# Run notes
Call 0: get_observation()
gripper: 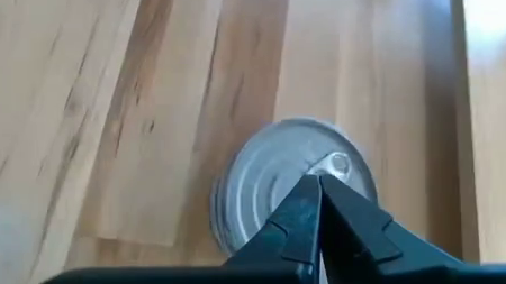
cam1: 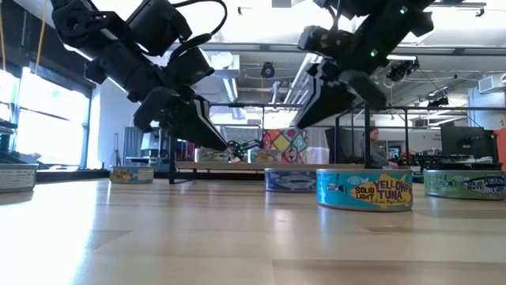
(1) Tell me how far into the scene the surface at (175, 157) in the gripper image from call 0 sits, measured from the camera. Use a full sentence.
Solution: The surface at (175, 157) in the gripper image from call 0 sits 19.4 cm from the camera.
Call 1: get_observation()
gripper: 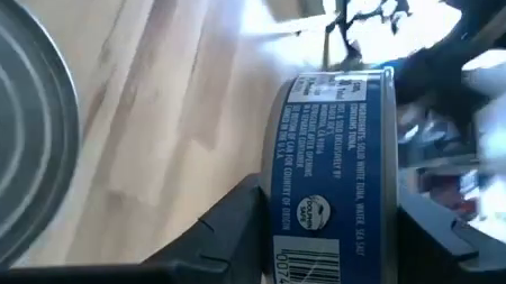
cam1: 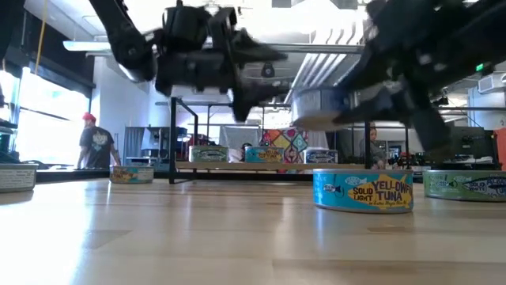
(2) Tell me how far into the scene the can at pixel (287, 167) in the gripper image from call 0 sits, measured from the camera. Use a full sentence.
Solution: The can at pixel (287, 167) in the gripper image from call 0 sits 18.0 cm from the camera.
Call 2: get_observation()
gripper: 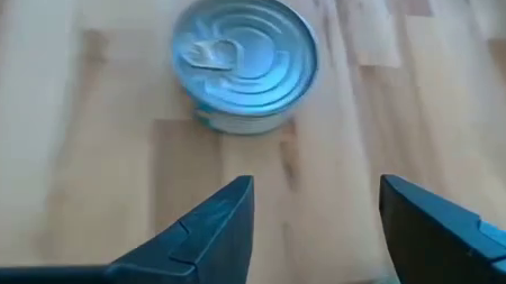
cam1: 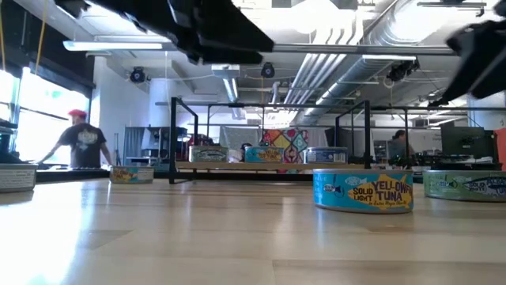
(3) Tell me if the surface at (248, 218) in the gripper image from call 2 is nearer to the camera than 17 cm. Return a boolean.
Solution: True
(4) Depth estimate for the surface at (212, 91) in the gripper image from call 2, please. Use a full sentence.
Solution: From where the picture was taken, the surface at (212, 91) in the gripper image from call 2 is about 19.9 cm away.
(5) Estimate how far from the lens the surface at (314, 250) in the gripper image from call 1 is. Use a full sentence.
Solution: The depth at the surface at (314, 250) in the gripper image from call 1 is 8.0 cm.
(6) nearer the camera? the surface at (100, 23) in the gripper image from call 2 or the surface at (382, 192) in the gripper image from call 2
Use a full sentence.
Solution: When the surface at (100, 23) in the gripper image from call 2 and the surface at (382, 192) in the gripper image from call 2 are compared by distance to the camera, the closer is the surface at (382, 192) in the gripper image from call 2.
